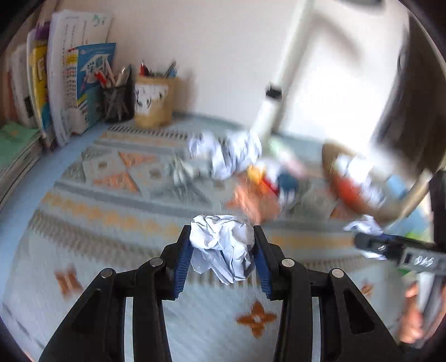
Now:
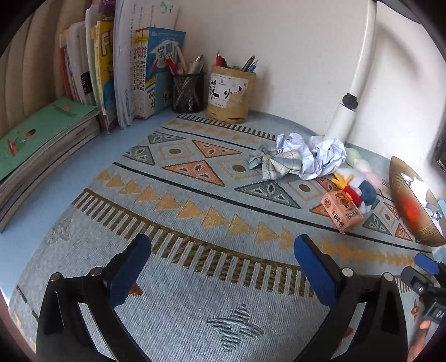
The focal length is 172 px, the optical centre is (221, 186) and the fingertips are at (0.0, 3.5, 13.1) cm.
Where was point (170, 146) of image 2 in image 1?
[99, 162]
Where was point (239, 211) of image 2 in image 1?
[152, 214]
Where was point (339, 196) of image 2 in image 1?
[253, 188]
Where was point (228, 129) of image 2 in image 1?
[151, 136]
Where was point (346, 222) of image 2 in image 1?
[258, 214]
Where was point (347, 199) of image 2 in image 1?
[262, 191]
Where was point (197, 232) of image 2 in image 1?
[119, 236]
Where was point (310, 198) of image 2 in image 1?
[224, 194]
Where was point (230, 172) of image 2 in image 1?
[147, 180]
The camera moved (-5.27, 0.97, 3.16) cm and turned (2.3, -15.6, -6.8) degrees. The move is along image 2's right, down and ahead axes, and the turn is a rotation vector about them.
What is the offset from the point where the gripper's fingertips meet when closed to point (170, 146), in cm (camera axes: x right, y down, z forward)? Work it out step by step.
In image 1: (99, 162)
Lens distortion: too large to triangulate
Depth ≈ 26.1 cm
Right of the camera ≈ -8.2 cm
Down from the camera ≈ -6.3 cm
Offset = (right, down, depth) - fingertips = (-8.2, -6.3, 26.1) - (0.0, 3.5, 13.1) = (-8.2, -9.8, 13.0) cm
If I closed now, would that point be between the fingertips? no
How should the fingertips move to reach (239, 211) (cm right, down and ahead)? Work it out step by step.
In image 1: (152, 214)
Lens distortion: too large to triangulate
Depth ≈ 18.5 cm
Right of the camera = (x - centre x) · depth / focal length = (239 - 221) · 18.5 / 172 = 1.9 cm
Down from the camera = (y - centre y) · depth / focal length = (211 - 186) · 18.5 / 172 = 2.7 cm
Offset = (right, down, depth) - fingertips = (1.9, 2.7, 18.5) - (0.0, 3.5, 13.1) = (1.9, -0.8, 5.4) cm
If I closed now, would that point be between the fingertips? no
